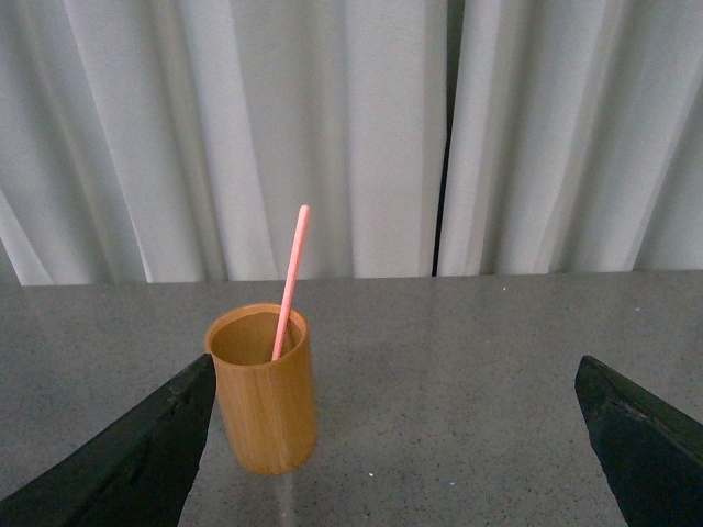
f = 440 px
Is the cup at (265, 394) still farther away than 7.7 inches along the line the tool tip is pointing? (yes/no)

No.

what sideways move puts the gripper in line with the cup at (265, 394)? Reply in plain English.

In the left-right direction, the cup at (265, 394) is displaced from the claw by 2.9 inches to the left.

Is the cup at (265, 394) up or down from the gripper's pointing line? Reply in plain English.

In the gripper's frame, pointing straight at the cup at (265, 394) requires the gripper to move down.

